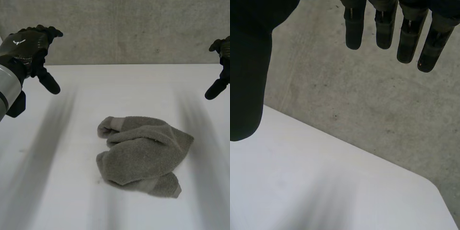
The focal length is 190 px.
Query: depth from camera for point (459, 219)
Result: 73.1 cm
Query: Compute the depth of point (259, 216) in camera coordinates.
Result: 30.7 cm
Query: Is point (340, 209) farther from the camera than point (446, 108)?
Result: No
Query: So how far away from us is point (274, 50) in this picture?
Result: 68.4 cm
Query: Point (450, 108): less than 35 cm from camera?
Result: No
